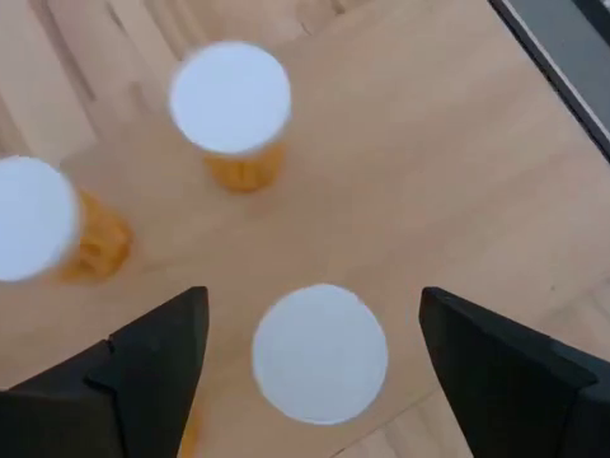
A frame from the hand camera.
(1) Tell me the distance from the viewpoint to the surface at <374, 266>. Tell me briefly.
Solution: 8.4 in from the camera.
(2) Tell me which of the surface at <492, 103> and the surface at <70, 47> sits nearer to the lens. Answer in a sentence.
Solution: The surface at <492, 103> is nearer the lens.
(3) I want to know how far the surface at <554, 361> is from the camera. Answer in a sentence.
Solution: I'd estimate 2.7 in.
(4) What's the camera's distance to the surface at <162, 162>? Answer in a sentence.
Solution: The surface at <162, 162> sits about 8.5 in away.
(5) What's the 3D distance the surface at <492, 103> to the surface at <70, 47>? Tell me briefly.
Solution: Looks like 10.7 in.
(6) How far back from the lens is the surface at <566, 297>? Tell me briefly.
Solution: About 8.6 in from the camera.
(7) Distance between the surface at <554, 361> and the surface at <374, 266> please
Answer in a sentence.
Solution: That's roughly 5.8 in.
